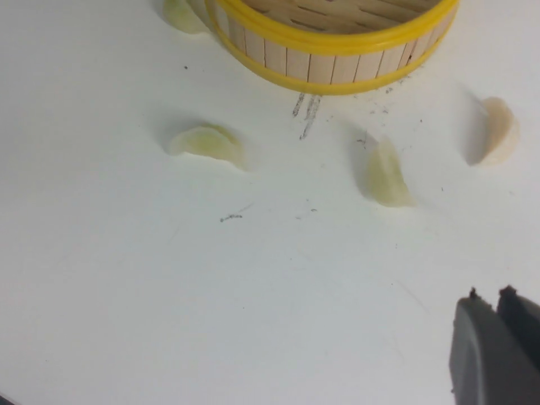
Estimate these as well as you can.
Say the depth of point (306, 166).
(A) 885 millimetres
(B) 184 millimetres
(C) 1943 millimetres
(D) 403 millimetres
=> (D)
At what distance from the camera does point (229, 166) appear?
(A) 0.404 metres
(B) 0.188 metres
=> (A)
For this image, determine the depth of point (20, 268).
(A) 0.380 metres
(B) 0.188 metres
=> (A)
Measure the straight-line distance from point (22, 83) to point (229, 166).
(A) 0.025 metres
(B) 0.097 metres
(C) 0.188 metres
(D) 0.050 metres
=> (C)
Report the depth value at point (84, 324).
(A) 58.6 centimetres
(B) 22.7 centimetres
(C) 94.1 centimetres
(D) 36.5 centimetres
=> (D)
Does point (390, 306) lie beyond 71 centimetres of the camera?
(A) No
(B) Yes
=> (A)
